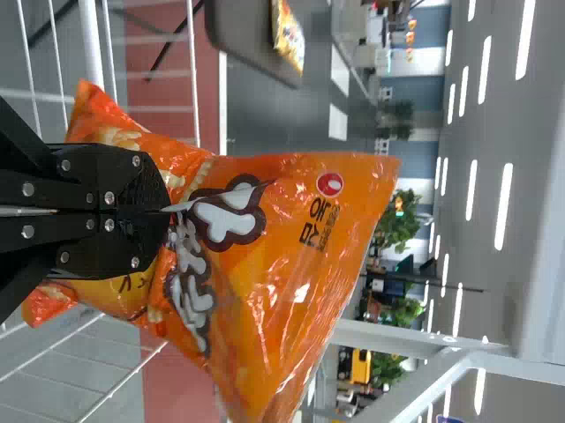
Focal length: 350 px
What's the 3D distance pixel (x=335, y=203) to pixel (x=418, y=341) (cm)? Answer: 15.4 cm.
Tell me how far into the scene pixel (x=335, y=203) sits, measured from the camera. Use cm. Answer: 16.6 cm.
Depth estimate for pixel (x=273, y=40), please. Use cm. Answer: 109.5 cm.
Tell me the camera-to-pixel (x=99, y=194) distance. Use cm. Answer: 12.2 cm.
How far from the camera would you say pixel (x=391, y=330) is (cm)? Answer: 26.8 cm.
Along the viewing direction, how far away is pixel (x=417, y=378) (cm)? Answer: 21.0 cm.
